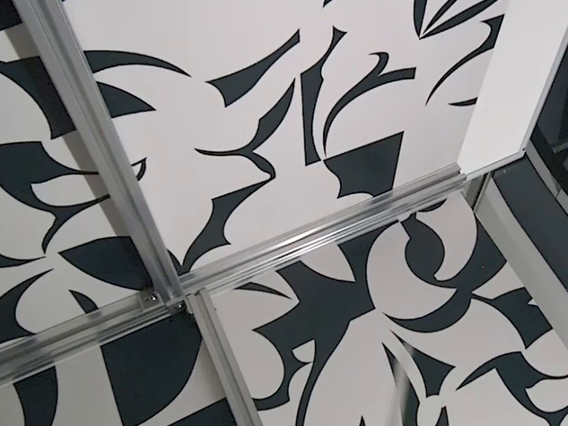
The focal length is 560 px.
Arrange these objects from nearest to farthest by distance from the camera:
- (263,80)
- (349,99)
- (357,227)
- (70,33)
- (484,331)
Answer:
1. (70,33)
2. (263,80)
3. (349,99)
4. (484,331)
5. (357,227)

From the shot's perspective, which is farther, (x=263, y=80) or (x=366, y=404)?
(x=366, y=404)

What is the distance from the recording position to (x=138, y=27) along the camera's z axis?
1.859 ft

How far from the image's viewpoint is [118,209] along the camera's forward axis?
0.700 meters

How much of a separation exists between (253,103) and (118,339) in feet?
1.359

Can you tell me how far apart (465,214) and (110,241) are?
22.79 inches

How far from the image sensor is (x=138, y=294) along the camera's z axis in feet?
2.917

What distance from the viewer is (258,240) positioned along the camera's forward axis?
0.912 m

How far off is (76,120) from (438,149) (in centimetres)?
57.2

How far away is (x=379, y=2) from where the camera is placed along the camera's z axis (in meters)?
0.638

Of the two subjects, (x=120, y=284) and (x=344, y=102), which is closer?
(x=344, y=102)

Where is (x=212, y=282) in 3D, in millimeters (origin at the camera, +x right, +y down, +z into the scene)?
(-100, 103, 906)

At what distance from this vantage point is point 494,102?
0.887 m

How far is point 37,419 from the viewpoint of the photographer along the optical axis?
0.833 meters

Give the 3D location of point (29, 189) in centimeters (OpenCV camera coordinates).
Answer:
(-26.0, -2.1, 66.9)

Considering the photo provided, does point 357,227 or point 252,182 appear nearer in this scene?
point 252,182

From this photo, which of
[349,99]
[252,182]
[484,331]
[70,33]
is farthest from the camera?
[484,331]

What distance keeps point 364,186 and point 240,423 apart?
0.389m

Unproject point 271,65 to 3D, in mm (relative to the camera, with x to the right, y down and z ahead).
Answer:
(-6, -154, 654)

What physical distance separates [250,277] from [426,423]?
0.351 metres

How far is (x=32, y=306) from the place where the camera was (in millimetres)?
816

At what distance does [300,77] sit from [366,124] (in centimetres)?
15.1

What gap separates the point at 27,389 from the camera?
0.857 m
